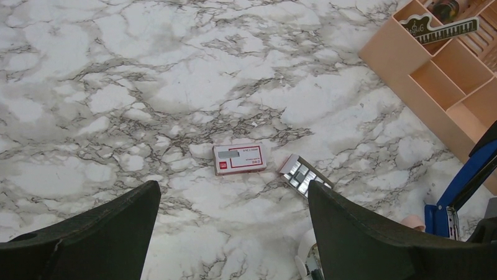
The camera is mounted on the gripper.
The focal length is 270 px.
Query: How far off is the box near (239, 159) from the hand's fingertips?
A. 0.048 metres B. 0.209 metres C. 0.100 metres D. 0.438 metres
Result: B
